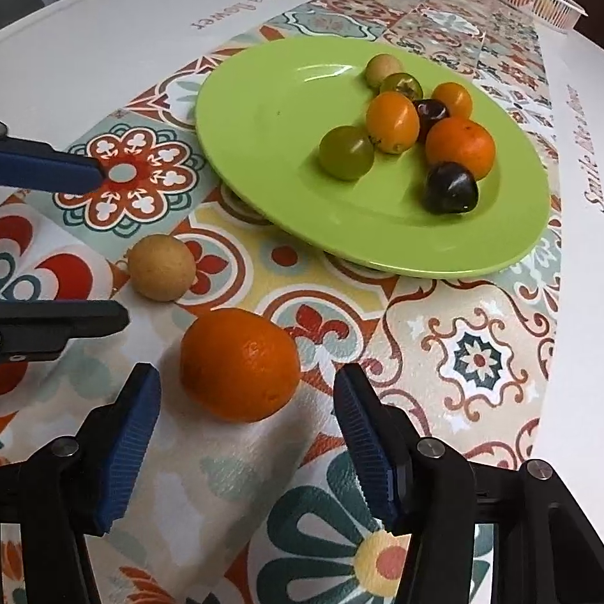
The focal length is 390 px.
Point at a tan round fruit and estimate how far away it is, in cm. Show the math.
Position in the image: (161, 264)
Edges: (161, 234), (161, 301)
Size in pixels = 301 - 234 = 67 px
Physical size ≈ 2.6 cm
Distance from the camera = focal length × physical size / size in pixels = 390 × 2.6 / 67 = 15.1 cm
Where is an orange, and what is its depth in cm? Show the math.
Position in the image: (239, 362)
Edges: (186, 332), (290, 398)
Size in pixels = √((290 - 186)² + (398 - 332)²) = 123 px
Physical size ≈ 3.8 cm
Distance from the camera = focal length × physical size / size in pixels = 390 × 3.8 / 123 = 12.0 cm
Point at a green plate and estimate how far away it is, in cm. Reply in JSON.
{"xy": [267, 106], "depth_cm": 22.5}
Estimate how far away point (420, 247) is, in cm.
15.8
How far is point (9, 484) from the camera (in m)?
0.066
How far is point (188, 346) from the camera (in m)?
0.119
